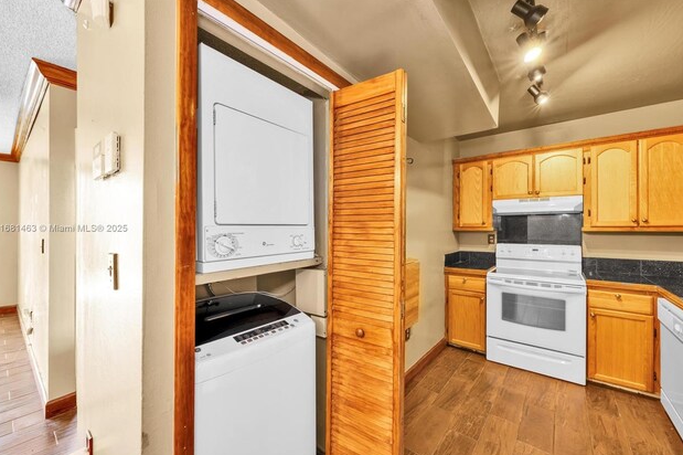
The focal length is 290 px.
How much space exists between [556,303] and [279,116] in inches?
114

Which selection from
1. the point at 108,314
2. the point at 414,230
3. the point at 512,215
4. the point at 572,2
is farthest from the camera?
the point at 512,215

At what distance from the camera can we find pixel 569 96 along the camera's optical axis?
254cm

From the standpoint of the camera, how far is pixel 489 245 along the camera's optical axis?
356cm

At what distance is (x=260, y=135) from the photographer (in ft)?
3.64

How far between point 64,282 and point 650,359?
4543mm

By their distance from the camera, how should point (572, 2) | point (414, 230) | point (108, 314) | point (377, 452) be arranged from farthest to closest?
point (414, 230), point (572, 2), point (377, 452), point (108, 314)

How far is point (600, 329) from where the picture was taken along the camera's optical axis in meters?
2.50

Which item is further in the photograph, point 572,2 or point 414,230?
point 414,230

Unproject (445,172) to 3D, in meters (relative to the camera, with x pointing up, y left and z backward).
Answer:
(0.64, -1.21, -3.40)

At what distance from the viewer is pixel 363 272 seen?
4.29 feet

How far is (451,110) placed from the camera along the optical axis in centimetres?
209

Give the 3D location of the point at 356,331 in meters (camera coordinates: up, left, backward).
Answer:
(-0.48, -0.07, -1.32)

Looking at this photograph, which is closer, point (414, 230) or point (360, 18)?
point (360, 18)

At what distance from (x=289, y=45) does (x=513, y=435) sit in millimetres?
2632

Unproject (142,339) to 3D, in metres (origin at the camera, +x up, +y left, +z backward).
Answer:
(-0.30, 0.53, -0.77)

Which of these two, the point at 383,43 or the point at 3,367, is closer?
the point at 383,43

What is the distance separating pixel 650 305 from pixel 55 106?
187 inches

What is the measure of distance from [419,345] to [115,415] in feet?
7.91

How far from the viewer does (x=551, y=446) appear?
184cm

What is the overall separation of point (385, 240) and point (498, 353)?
2484 millimetres

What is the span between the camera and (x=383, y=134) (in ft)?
4.11

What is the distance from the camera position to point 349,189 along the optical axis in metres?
1.36
